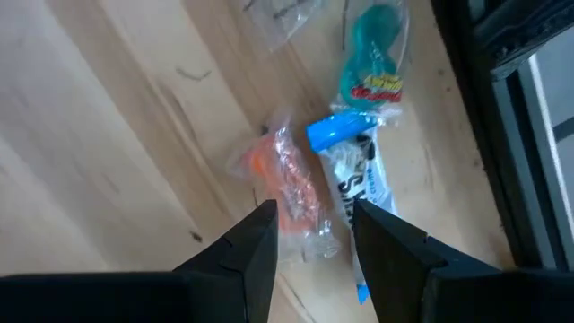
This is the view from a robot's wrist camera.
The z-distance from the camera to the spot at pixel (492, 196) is 15.8 centimeters.
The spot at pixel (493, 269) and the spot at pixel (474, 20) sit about 10.4 centimeters from each other.
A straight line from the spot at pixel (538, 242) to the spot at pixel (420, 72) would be 11.0 centimeters long.
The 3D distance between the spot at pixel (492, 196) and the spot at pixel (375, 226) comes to 11.4 centimeters.
